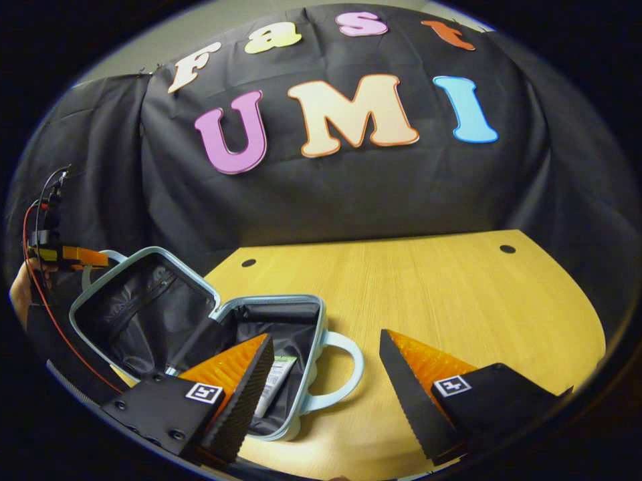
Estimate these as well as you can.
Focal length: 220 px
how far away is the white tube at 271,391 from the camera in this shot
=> 8.9 in.
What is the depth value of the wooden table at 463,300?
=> 14.2 in.
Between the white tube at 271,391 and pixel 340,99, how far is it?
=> 32.4 in.
